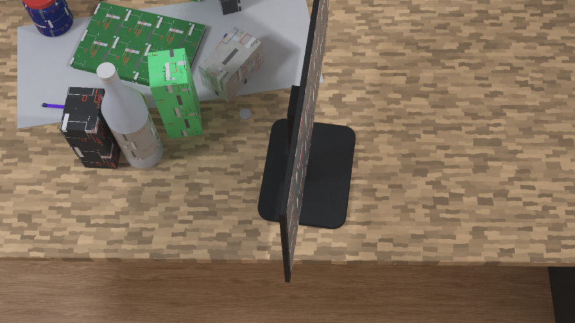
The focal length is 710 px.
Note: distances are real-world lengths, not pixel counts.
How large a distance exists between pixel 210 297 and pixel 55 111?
0.787 metres

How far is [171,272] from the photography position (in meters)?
2.046

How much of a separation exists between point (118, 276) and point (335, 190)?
0.941 meters

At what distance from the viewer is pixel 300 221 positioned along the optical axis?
1333 mm

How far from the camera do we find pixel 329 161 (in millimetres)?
1384

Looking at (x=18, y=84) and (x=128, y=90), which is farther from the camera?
(x=18, y=84)

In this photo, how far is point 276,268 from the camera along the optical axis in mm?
2044

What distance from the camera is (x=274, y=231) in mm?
1336

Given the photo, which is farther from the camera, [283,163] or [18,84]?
[18,84]

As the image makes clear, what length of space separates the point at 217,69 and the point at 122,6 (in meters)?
0.306

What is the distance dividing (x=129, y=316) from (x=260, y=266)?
0.396 metres

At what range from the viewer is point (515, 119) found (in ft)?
4.675

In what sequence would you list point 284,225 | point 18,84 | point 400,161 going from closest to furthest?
point 284,225 < point 400,161 < point 18,84

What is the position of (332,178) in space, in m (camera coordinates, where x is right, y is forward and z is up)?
(0.088, 1.368, -0.033)

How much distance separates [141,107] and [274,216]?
0.322m

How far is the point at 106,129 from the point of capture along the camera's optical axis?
131.7cm

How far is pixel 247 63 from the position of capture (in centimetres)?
141.9

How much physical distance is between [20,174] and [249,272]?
82.2 cm

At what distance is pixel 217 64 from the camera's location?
4.605 feet

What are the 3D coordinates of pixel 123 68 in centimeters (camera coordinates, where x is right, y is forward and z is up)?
(-34.2, 147.5, 19.5)

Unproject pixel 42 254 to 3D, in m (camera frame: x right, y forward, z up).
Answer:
(-0.460, 1.327, -0.175)

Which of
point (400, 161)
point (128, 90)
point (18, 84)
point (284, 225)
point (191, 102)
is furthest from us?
point (18, 84)
